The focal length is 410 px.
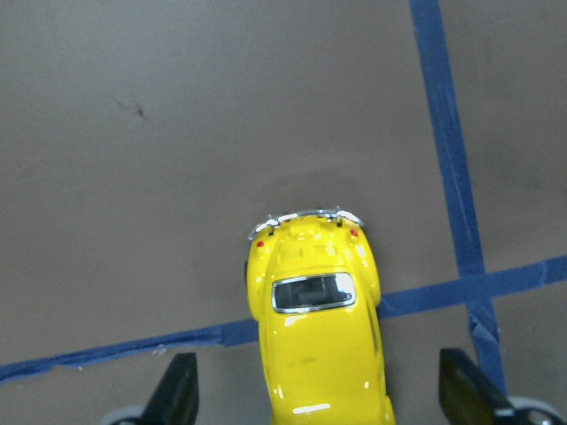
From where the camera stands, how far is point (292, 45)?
150 mm

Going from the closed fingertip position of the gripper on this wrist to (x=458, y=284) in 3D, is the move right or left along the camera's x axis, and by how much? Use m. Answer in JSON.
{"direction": "right", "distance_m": 0.056}

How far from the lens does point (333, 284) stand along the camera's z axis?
13.4 centimetres

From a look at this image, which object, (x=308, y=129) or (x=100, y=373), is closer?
(x=308, y=129)

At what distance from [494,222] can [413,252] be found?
0.032 m

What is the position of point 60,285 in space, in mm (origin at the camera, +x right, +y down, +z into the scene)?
(-93, 30, 170)

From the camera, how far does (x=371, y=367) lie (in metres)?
0.134

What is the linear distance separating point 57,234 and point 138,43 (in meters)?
0.082

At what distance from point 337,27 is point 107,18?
85 mm

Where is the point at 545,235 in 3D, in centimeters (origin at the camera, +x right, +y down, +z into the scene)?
(9.9, 0.9, 15.6)

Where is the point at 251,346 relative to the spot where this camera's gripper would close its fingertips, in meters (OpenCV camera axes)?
(-0.026, -0.002, 0.009)

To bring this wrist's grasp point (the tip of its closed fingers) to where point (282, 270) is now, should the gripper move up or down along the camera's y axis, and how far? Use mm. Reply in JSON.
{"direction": "up", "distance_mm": 38}

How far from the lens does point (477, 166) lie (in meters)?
0.154

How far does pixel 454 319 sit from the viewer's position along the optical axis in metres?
0.163

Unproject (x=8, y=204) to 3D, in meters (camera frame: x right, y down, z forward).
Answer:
(-0.112, -0.003, 0.165)

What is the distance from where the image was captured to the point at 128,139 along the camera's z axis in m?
0.159

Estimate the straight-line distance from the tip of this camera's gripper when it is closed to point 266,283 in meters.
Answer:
0.044

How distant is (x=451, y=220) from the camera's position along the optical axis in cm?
15.7

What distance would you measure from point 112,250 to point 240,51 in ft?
0.304

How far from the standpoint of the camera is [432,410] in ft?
0.557

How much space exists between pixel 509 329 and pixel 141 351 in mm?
150

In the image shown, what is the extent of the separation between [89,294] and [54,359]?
35 mm

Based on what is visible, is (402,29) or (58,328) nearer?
(402,29)

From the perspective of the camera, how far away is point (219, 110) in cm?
15.5

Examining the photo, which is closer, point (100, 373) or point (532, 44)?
point (532, 44)
